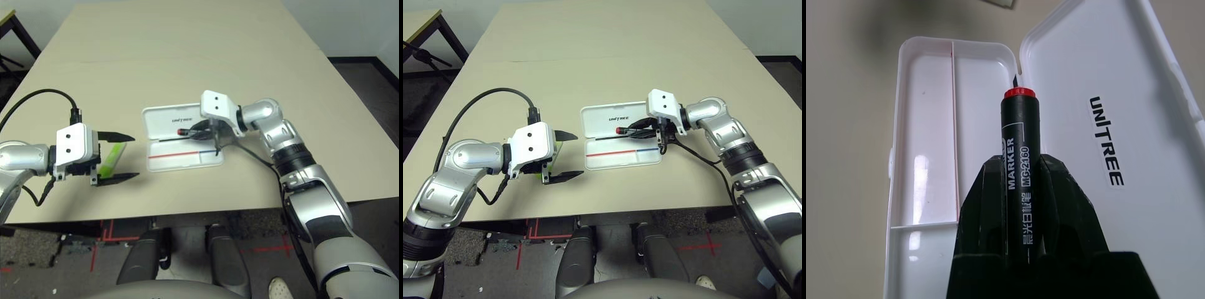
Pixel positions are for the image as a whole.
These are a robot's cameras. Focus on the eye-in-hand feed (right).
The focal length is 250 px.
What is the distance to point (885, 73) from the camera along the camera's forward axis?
17.8 centimetres

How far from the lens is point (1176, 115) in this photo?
0.11 meters

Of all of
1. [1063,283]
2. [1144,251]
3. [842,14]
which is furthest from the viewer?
[842,14]

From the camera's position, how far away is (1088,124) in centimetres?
14.0

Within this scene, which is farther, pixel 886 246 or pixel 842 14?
pixel 842 14

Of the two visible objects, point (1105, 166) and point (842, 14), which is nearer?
point (1105, 166)

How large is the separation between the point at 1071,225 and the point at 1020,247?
0.100 ft

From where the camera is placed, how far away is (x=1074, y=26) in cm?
16.0

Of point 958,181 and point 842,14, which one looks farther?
point 842,14

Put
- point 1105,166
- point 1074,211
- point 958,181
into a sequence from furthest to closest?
1. point 958,181
2. point 1105,166
3. point 1074,211

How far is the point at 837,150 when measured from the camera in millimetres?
151

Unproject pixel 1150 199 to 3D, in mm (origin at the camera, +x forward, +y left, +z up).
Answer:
(108, -66, -23)

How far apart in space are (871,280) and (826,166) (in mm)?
72

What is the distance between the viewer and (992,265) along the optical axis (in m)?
0.06

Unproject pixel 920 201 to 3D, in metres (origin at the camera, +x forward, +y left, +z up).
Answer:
(0.148, 0.049, -0.031)

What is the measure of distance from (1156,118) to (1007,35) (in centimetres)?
14.8

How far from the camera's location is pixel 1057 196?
0.09m

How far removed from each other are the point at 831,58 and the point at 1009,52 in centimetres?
13.2

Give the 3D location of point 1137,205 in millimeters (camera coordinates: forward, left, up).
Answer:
(112, -62, -26)

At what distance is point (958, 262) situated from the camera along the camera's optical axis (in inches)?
2.42

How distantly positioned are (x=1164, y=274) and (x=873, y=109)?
0.18m

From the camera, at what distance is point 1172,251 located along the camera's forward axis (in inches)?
3.86

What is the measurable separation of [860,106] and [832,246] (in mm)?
88
